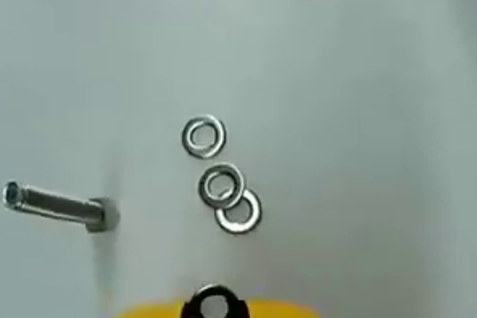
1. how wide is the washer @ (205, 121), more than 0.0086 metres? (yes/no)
yes
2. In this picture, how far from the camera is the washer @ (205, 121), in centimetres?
15.4 centimetres
